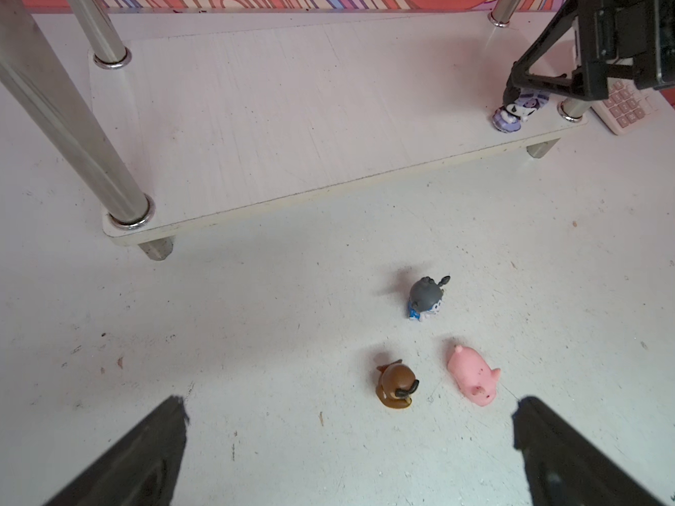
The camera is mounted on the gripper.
Quick one: is the loose pink pig at (475, 374) leftward of the tool tip? Yes or no?
No

Forward gap along the approach axis between gripper tips and the loose pink pig at (475, 374) in inches? Number only.
5.6

